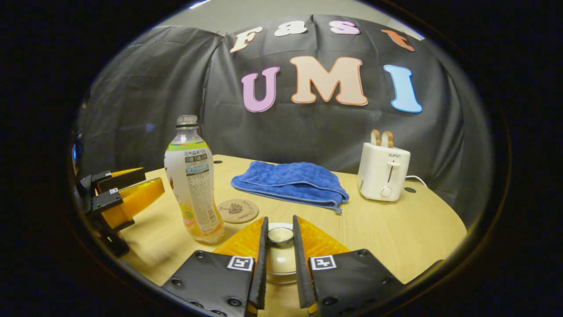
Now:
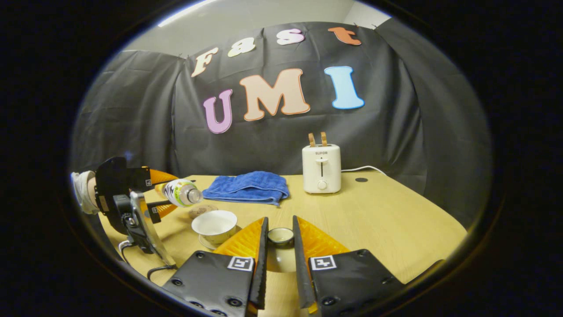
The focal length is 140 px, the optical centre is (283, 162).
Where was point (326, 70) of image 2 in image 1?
[386, 67]
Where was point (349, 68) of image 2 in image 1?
[408, 71]
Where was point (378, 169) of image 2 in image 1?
[422, 181]
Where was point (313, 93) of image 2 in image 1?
[371, 87]
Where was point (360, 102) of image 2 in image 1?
[419, 107]
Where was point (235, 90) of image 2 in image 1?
[282, 68]
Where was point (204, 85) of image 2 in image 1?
[244, 60]
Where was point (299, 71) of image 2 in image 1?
[358, 61]
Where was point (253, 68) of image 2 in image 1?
[305, 49]
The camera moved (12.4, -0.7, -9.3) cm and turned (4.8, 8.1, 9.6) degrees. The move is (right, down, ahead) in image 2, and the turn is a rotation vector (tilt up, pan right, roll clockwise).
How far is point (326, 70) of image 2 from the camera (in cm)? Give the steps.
Same point in image 1: (386, 67)
Lens distortion: too large to triangulate
Depth by eye: about 60.2 cm
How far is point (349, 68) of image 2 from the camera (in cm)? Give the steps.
Same point in image 1: (408, 71)
Lens distortion: too large to triangulate
Depth by eye: about 54.4 cm
